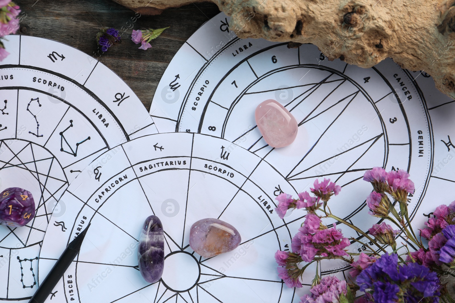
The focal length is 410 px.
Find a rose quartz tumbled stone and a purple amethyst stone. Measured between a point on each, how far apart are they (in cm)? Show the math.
Rose quartz tumbled stone: pixel (275, 123), depth ≈ 21.6 cm
Purple amethyst stone: pixel (151, 250), depth ≈ 20.9 cm
Gap in the image plane ≈ 9.1 cm
Depth gap = 21.6 − 20.9 = 0.7 cm
Distance = √(gap in the image plane² + depth gap²) = √(9.1² + 0.7²) = 9.1 cm
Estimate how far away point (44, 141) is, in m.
0.22
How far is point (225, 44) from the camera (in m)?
0.22
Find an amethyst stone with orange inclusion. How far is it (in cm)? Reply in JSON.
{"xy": [213, 237], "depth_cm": 21.1}
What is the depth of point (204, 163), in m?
0.22
